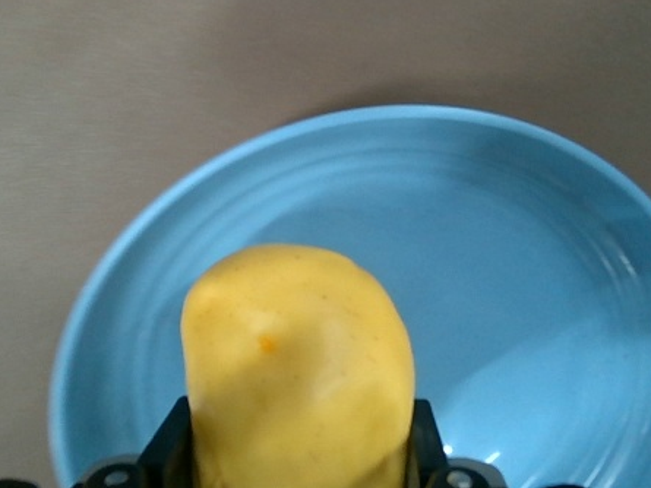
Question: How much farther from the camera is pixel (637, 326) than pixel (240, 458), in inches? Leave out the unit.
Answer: 1.7

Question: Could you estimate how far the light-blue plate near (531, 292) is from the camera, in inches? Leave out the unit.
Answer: 7.1

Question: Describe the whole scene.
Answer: A round blue plate sits on a plain brownish surface, partly cut off by the edges of the photo. In front of it, a rounded yellow object with a small orange spot is between two dark gripper fingers at the bottom. Light reflects off the glossy plate, and part of it is in shadow.

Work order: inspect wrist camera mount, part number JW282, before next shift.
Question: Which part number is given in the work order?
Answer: The part number is JW282.

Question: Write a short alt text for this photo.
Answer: Yellow lumpy object above a blue plate

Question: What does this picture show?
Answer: A smooth, yellow, potato-like object is between the black fingers of a gripper, with a blue plate behind it.

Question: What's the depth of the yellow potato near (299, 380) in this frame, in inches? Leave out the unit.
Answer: 5.3

